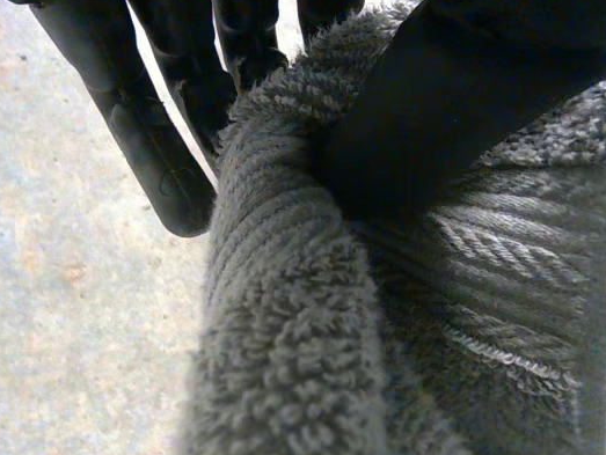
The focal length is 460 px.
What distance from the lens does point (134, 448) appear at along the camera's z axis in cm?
66.9

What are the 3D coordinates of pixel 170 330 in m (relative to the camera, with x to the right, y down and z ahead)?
(-0.202, 0.158, 0.701)

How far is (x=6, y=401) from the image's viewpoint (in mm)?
632

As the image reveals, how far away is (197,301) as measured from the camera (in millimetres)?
717

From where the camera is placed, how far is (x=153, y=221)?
71.1 centimetres

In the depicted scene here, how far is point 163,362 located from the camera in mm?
693

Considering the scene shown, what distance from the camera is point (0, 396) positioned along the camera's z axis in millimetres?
631

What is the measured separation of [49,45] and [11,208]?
0.255 meters

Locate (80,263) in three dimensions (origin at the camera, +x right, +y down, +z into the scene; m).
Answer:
(-0.329, 0.053, 0.677)

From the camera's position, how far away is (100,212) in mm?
692

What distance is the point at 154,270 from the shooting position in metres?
0.704

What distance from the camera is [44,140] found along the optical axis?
68.0 cm

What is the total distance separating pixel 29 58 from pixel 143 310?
415 millimetres

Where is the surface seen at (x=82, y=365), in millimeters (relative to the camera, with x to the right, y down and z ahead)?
(-319, 200, 662)

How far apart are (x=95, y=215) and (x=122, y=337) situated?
0.187m
